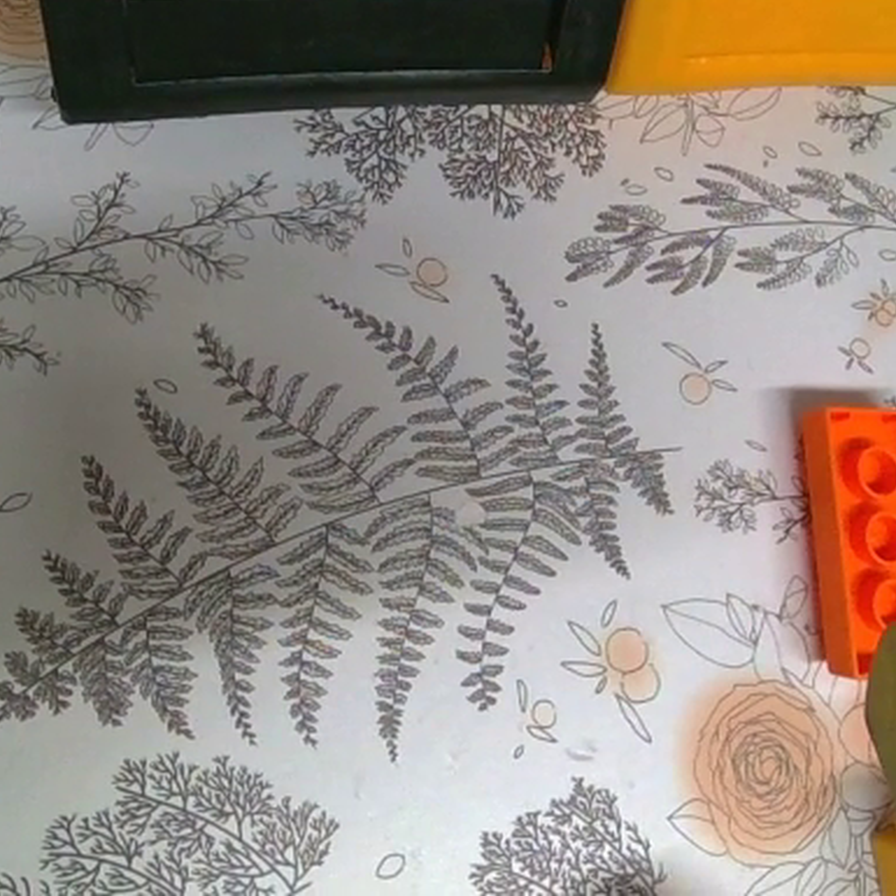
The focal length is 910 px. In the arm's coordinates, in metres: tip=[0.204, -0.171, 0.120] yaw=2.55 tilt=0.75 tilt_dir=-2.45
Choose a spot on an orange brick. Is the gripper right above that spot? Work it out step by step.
Orange brick: pixel (883, 545)
Going straight down, the gripper lands at: (288, 626)
Offset right in the picture ≈ 0.147 m
Offset up in the picture ≈ 0.016 m
Picture right, in the arm's axes = (cos(yaw), sin(yaw)) = (cos(2.55), sin(2.55)) = (-0.830, 0.558)
Picture up, in the arm's axes = (-sin(yaw), cos(yaw)) = (-0.558, -0.830)
Move = offset right × picture right + offset up × picture up = 0.147 × (-0.830, 0.558) + 0.016 × (-0.558, -0.830) = (-0.131, 0.069) m
Target = tip + move = (0.204, -0.171) + (-0.131, 0.069) = (0.073, -0.102) m
Length of the move = √((-0.131)² + 0.069²) = 0.148 m
Lined up (within 0.02 m)? 0.148 ≥ 0.02, so no
